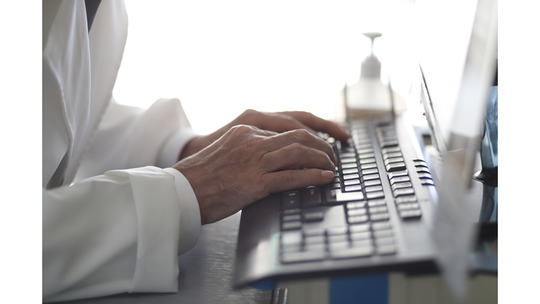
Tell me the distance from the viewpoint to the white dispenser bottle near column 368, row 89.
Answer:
91.0 cm
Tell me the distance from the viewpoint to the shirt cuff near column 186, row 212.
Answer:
53.7 cm
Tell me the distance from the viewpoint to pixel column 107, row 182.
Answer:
51.4 cm
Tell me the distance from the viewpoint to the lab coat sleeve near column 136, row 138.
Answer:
78.6 cm
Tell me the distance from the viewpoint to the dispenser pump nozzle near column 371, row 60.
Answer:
91.0 cm
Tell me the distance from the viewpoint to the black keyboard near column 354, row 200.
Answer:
51.7 cm
